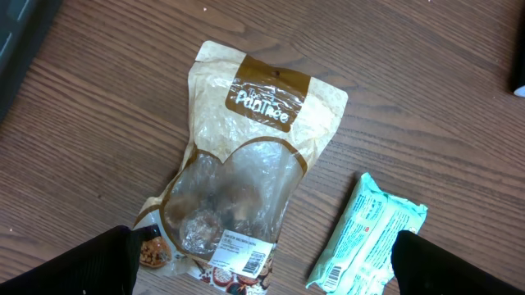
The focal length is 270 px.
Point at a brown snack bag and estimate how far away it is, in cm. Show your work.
Location: (267, 111)
Edge pixels: (199, 279), (275, 68)
Apparent size = √((275 − 199)² + (279 − 68)²) = 224 px
Real size ≈ 20.9 cm
Depth = focal length × real size / apparent size = 270 × 20.9 / 224 = 25.2 cm
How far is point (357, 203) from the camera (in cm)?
25.7
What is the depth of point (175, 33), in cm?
26.5
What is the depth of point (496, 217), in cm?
29.4
